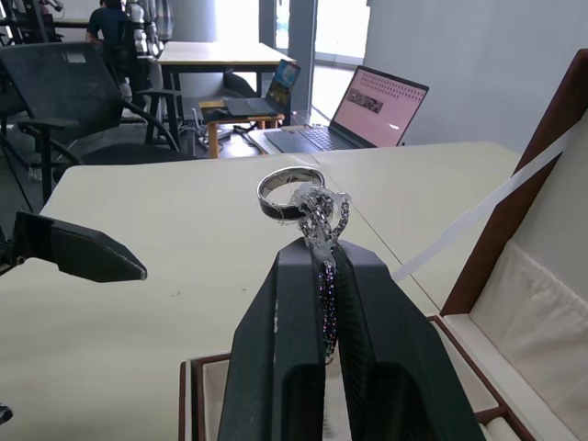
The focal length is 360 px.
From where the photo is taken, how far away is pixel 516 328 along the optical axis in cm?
20.7

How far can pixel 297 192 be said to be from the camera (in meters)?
0.109

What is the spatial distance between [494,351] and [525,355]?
1.9 centimetres

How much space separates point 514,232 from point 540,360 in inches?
2.84

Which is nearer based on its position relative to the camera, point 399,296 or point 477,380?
point 399,296

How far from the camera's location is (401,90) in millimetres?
996

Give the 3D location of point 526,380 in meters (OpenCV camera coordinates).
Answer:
(0.133, 0.091, 0.199)

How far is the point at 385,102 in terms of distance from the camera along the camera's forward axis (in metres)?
1.044

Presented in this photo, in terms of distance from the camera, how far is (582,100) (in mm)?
172

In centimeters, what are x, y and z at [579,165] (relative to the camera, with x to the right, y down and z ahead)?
(14.7, -2.8, 18.0)

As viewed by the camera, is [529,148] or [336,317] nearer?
[336,317]

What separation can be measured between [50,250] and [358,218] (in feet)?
1.135

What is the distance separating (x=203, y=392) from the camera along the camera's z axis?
0.602ft

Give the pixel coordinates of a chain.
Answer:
(322, 217)

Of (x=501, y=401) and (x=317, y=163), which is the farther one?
(x=317, y=163)

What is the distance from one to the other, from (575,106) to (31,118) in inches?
55.42

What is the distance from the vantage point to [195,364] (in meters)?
0.199

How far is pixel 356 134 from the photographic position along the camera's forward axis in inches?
44.75
